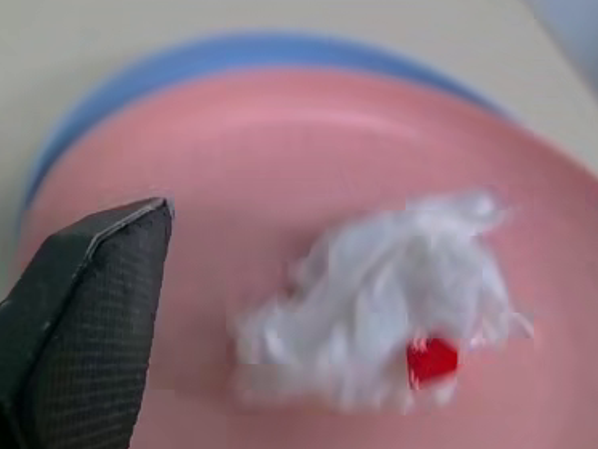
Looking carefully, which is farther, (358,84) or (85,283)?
(358,84)

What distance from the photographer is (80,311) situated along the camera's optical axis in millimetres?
69

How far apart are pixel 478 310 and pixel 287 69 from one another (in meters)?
0.113

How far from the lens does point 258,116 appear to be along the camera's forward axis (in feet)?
0.755

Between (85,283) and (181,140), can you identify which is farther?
(181,140)

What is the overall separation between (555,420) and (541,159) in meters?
0.102

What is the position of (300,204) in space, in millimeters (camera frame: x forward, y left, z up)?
(217, -1, 7)

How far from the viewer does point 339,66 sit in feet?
0.908

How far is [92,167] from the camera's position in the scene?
18.7 cm

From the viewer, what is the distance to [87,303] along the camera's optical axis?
70mm

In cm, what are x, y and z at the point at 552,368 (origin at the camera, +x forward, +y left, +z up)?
(18.5, -7.4, -4.2)

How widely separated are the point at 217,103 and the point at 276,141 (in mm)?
26

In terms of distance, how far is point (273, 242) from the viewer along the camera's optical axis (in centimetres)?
20.1

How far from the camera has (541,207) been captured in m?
0.227

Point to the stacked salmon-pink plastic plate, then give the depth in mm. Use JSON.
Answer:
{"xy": [295, 151], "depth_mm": 232}

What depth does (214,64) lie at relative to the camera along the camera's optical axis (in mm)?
251

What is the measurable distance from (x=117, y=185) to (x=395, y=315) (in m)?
0.091

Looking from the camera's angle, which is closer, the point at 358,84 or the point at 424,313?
the point at 424,313
